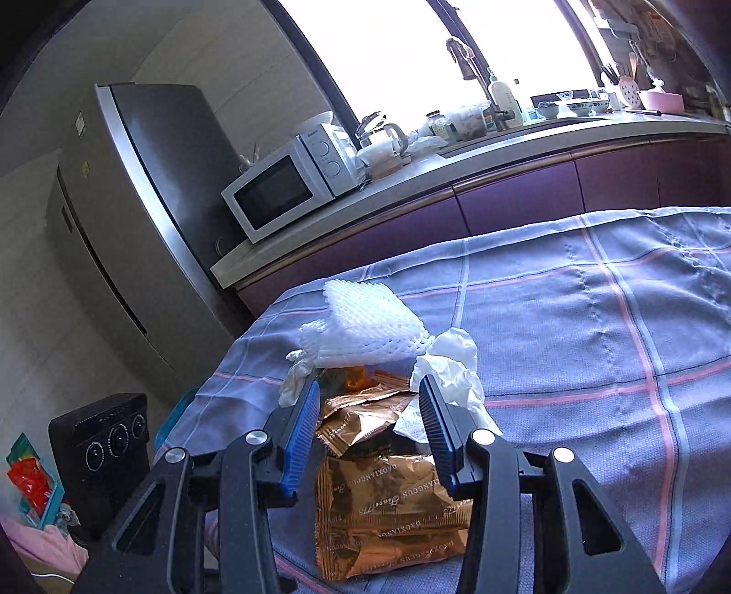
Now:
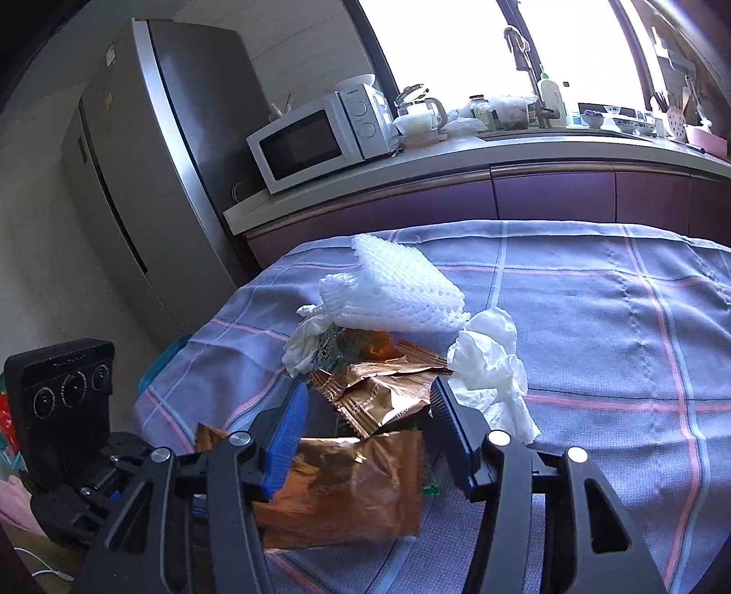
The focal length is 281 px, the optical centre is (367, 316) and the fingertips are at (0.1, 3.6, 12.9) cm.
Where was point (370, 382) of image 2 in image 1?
[343, 412]
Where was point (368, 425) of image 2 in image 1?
[342, 447]
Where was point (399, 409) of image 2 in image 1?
[366, 430]
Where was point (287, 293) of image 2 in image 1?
[277, 340]
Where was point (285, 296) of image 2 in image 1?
[276, 344]
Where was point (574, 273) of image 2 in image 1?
[534, 276]
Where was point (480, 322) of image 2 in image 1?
[441, 343]
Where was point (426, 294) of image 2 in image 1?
[387, 329]
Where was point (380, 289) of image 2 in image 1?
[346, 332]
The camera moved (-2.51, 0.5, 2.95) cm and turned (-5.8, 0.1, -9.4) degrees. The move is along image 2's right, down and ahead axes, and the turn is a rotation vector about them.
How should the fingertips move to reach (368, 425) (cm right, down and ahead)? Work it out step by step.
In image 1: (342, 447)
Lens distortion: too large to triangulate
Depth ≈ 11.9 cm
Right of the camera ≈ 0.1 cm
Down from the camera ≈ 4.9 cm
From the fingertips = (right, down, depth) - fingertips = (0.1, 4.9, 11.9) - (0.1, 3.6, 12.9) = (0.0, 1.3, -1.0) cm
Between the fingers? yes
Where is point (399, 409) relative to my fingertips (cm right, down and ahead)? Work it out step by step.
In image 1: (366, 430)
Lens distortion: small
Corrected for the turn = (366, 430) rotated by (5.8, -0.1, 9.4) degrees = (350, 397)
Parallax in x = 350 - 399 = -49 px
Pixels from centre = 350 - 367 = -17 px
Depth = (focal length * move right - pixels from centre * move ahead) / parallax = (281 * (-2.51) - (-17) * 2.95) / (-49) = (-705.31 - (-50.15)) / (-49) = -655.16 / (-49) = 13.4 cm
Right of the camera ≈ 1.6 cm
Down from the camera ≈ 4.6 cm
From the fingertips = (right, down, depth) - fingertips = (1.6, 4.6, 13.4) - (0.1, 3.6, 12.9) = (1.5, 1.0, 0.5) cm
Between the fingers? maybe
